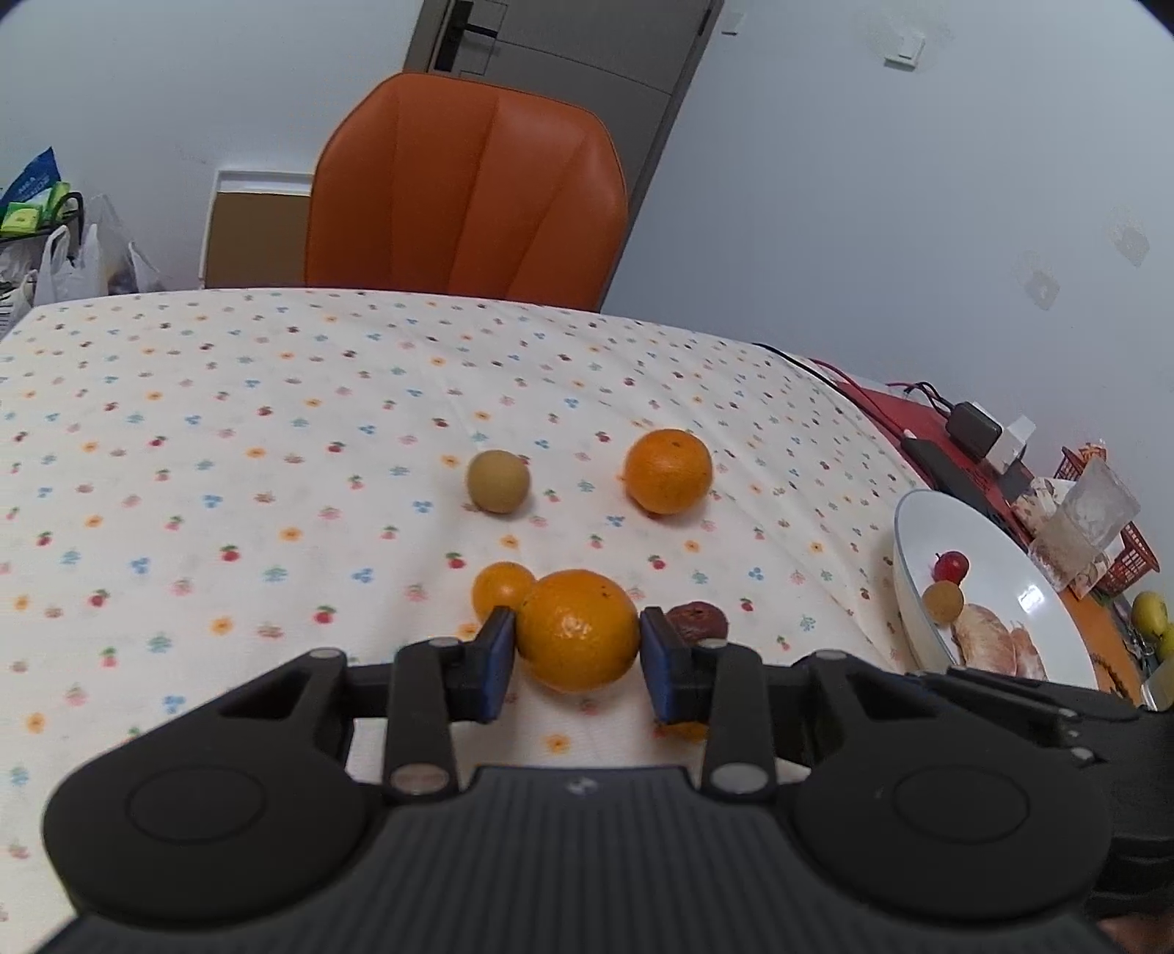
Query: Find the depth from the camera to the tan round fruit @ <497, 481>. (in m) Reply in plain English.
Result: The distance between the lens and the tan round fruit @ <497, 481> is 0.226 meters.
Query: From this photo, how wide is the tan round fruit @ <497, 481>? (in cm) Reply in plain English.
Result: Side to side, the width of the tan round fruit @ <497, 481> is about 2.8 centimeters.
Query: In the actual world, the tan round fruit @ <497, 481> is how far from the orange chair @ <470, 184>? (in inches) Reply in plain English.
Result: The 3D distance between the tan round fruit @ <497, 481> and the orange chair @ <470, 184> comes to 29.0 inches.
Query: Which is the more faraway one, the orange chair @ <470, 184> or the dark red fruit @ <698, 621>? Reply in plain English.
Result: In this photo, of the orange chair @ <470, 184> and the dark red fruit @ <698, 621>, the more distant one is the orange chair.
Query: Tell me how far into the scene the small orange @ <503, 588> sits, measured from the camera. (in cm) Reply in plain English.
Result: The small orange @ <503, 588> sits 18.4 centimeters from the camera.
